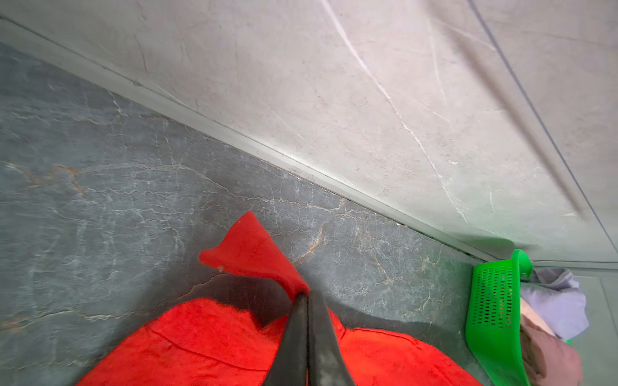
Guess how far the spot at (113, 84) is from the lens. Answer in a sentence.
I'd say 20.2 centimeters.
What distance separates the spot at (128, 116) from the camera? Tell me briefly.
Close to 20.3 centimeters.
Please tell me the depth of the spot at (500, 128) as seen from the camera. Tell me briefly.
Approximately 20.8 centimeters.
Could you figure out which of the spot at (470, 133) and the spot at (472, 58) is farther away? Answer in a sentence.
That would be the spot at (470, 133).
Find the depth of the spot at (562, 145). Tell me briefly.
About 21.5 centimeters.
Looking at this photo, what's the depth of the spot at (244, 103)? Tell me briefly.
Close to 23.1 centimeters.
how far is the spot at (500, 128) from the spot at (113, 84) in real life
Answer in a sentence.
I get 37.1 centimeters.
